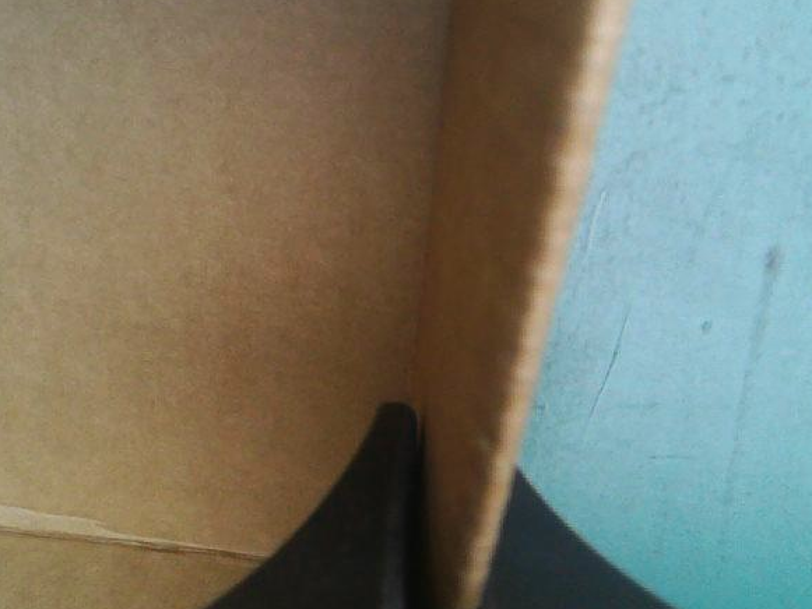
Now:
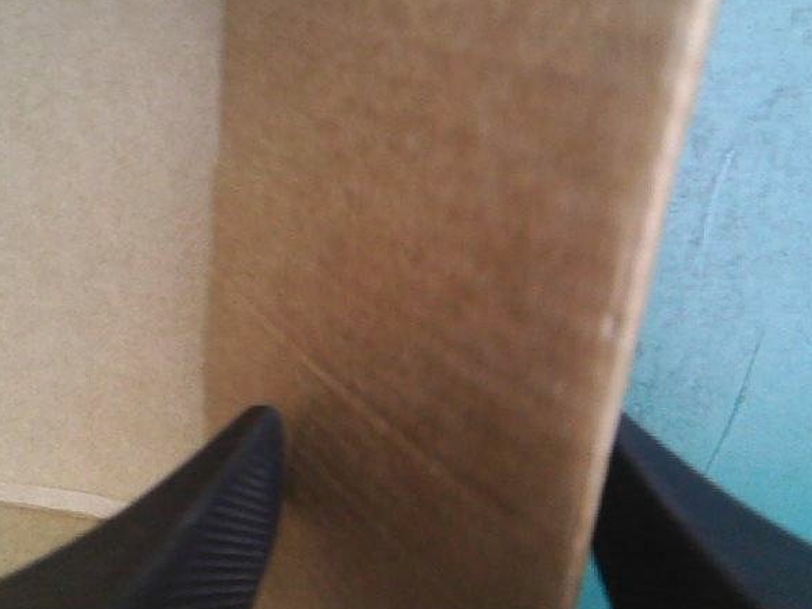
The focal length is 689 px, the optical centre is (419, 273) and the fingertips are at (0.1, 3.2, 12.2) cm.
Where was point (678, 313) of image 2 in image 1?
[574, 295]
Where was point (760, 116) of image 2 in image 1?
[622, 170]
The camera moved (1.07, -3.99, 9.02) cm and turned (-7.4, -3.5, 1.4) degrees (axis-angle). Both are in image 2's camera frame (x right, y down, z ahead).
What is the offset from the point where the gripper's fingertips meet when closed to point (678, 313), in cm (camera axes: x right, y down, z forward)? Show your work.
Match in image 1: (574, 295)
Lens distortion: small
With the camera's turn undone = (574, 295) rotated by (7.4, 3.5, -1.4) degrees = (619, 201)
Disparity in y = 201 - 313 = -112 px
Pixels from centre = 201 - 273 = -72 px
Depth = (focal length * move down - pixels from centre * move ahead) / disparity = (689 * (-3.99) - (-72) * 9.02) / (-112) = (-2749.11 - (-649.44)) / (-112) = -2099.67 / (-112) = 18.7 cm
Right of the camera = (x - centre x) * depth / focal length = (678 - 419) * 18.7 / 689 = 7.0 cm
Down from the camera = (y - centre y) * depth / focal length = (313 - 273) * 18.7 / 689 = 1.1 cm
From the fingertips = (right, down, depth) - fingertips = (7.0, 1.1, 18.7) - (0.1, 3.2, 12.2) = (6.9, -2.1, 6.5) cm
Between the fingers? no
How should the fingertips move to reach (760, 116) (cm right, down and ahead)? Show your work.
Match in image 1: (622, 170)
Lens distortion: small
With the camera's turn undone = (622, 170) rotated by (7.4, 3.5, -1.4) degrees = (672, 68)
Disparity in x = 672 - 760 = -88 px
Pixels from centre = 672 - 419 = 253 px
Depth = (focal length * move right - pixels from centre * move ahead) / disparity = (689 * 1.07 - 253 * 9.02) / (-88) = (737.23 - 2282.06) / (-88) = -1544.83 / (-88) = 17.6 cm
Right of the camera = (x - centre x) * depth / focal length = (760 - 419) * 17.6 / 689 = 8.7 cm
Down from the camera = (y - centre y) * depth / focal length = (116 - 273) * 17.6 / 689 = -4.0 cm
From the fingertips = (right, down, depth) - fingertips = (8.7, -4.0, 17.6) - (0.1, 3.2, 12.2) = (8.6, -7.2, 5.4) cm
Between the fingers? no
